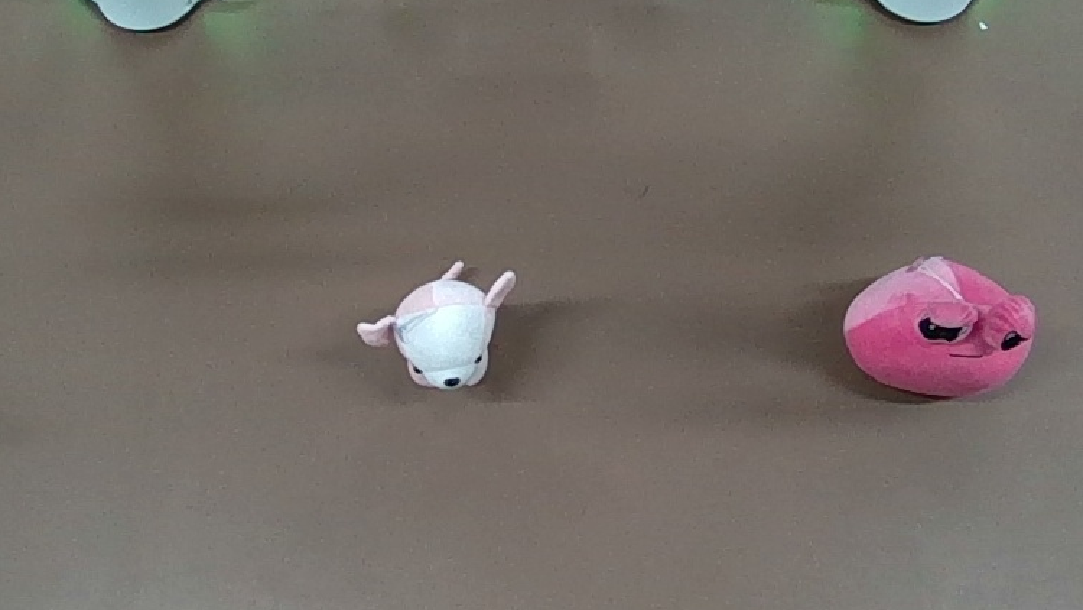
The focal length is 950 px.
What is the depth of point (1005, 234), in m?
1.17
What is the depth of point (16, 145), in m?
1.24
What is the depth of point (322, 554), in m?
1.05
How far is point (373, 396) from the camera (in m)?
1.11
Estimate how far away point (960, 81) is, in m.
1.24
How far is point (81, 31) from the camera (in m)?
1.30
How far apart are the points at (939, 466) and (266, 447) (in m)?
0.76
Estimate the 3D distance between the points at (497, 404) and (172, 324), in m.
0.41
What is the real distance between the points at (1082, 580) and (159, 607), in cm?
99.3
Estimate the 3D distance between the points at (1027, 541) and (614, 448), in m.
0.46
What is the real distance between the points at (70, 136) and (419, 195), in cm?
46.8
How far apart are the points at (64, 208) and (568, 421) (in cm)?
68.9
